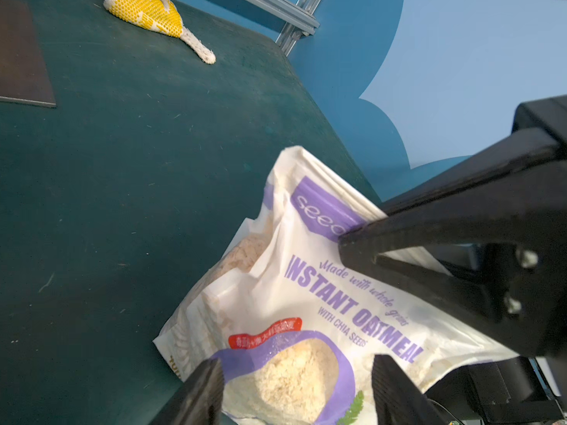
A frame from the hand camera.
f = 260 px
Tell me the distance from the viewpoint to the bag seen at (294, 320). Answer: About 121 millimetres.
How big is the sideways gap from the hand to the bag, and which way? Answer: 2 millimetres to the left.
